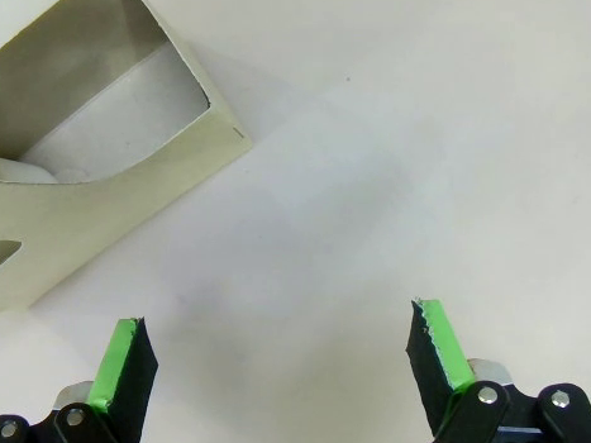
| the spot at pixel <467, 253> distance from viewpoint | 9.2 inches. |
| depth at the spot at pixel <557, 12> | 9.1 inches. |
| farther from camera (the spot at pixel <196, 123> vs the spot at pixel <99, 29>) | The spot at pixel <99, 29>. |
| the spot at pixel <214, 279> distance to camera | 9.8 inches. |
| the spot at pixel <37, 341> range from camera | 10.2 inches. |
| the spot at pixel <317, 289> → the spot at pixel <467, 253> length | 3.3 inches. |
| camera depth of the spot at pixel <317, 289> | 9.5 inches. |
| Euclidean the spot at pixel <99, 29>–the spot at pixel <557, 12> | 10.6 inches. |
